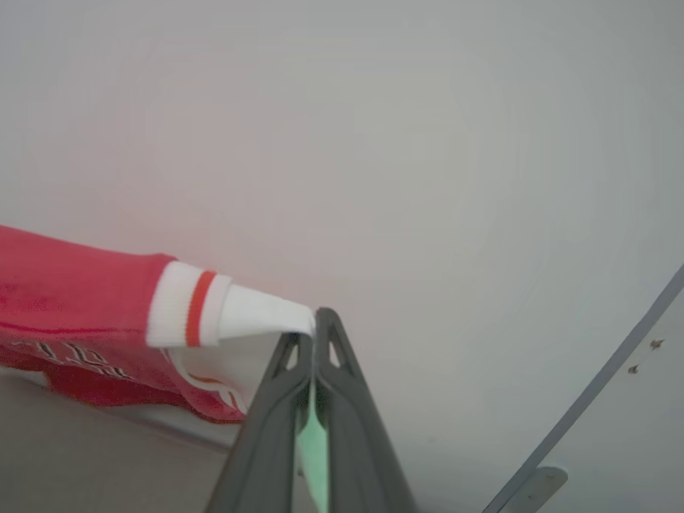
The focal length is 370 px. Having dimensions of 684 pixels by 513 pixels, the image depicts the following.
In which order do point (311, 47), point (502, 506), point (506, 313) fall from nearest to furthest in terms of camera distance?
1. point (311, 47)
2. point (506, 313)
3. point (502, 506)

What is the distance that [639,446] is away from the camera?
0.47 meters

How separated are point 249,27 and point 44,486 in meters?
0.40

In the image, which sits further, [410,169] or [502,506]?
[502,506]

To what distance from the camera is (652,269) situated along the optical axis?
313 mm

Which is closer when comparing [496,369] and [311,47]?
[311,47]

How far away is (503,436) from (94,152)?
49.5 cm

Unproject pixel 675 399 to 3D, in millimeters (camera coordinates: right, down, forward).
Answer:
(375, 162, 439)

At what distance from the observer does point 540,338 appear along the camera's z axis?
35.3 centimetres

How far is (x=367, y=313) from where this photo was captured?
14.04 inches

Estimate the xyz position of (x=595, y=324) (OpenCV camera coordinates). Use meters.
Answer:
(0.220, 0.060, 0.342)

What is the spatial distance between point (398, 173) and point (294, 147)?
83 mm

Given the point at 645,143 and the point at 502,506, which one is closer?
the point at 645,143

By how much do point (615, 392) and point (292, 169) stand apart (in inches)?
17.30

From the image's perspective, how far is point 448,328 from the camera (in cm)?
35.7

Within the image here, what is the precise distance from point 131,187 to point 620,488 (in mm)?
694

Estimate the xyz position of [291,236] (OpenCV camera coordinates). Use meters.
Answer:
(-0.045, -0.017, 0.324)

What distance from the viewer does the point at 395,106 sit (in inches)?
10.53

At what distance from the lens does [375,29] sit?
24.5 centimetres

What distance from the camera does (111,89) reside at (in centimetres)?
27.1

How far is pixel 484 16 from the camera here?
238mm

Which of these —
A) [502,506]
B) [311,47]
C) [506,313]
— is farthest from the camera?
[502,506]

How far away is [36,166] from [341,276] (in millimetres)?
299
